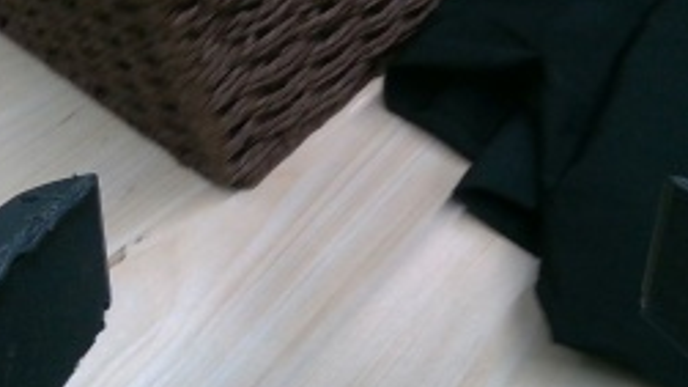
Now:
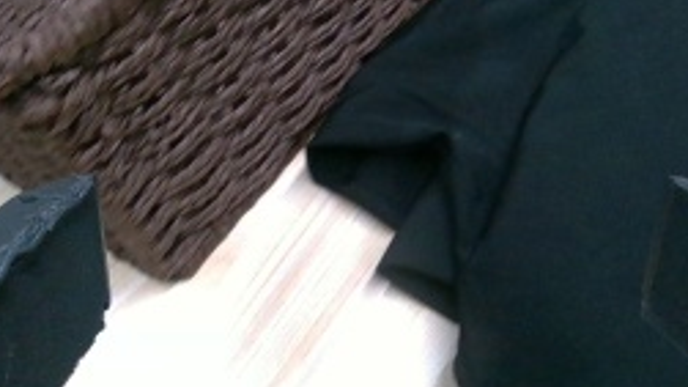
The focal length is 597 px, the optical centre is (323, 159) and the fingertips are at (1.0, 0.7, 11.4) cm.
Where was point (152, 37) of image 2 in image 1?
out of view
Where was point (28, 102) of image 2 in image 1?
out of view
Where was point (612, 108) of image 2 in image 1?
out of view
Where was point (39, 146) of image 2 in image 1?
out of view
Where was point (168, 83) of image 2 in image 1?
out of view
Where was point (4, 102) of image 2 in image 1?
out of view
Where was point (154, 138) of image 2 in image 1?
[245, 21]
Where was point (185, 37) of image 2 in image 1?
out of view
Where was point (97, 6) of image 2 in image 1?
out of view
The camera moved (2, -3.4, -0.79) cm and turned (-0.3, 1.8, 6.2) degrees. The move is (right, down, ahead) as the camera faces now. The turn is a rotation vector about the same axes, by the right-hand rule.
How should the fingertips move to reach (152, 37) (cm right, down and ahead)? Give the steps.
Match in image 1: out of view, so can't triangulate
Estimated depth: about 17.2 cm
Right of the camera = (x - centre x) * depth / focal length = (152 - 323) * 17.2 / 597 = -4.9 cm
Down from the camera = (y - centre y) * depth / focal length = (37 - 159) * 17.2 / 597 = -3.5 cm
From the fingertips = (right, down, depth) - fingertips = (-4.9, -3.5, 17.2) - (1.0, 0.7, 11.4) = (-5.9, -4.2, 5.8) cm
Would closing now pinch that exact spot? no
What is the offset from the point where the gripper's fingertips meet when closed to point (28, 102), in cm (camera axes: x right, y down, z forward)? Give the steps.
Match in image 1: out of view, so can't triangulate
Estimated depth: about 15.0 cm
Right of the camera = (x - centre x) * depth / focal length = (28 - 323) * 15.0 / 597 = -7.4 cm
Down from the camera = (y - centre y) * depth / focal length = (102 - 159) * 15.0 / 597 = -1.4 cm
From the fingertips = (right, down, depth) - fingertips = (-7.4, -1.4, 15.0) - (1.0, 0.7, 11.4) = (-8.4, -2.1, 3.6) cm
Would closing now pinch that exact spot? no
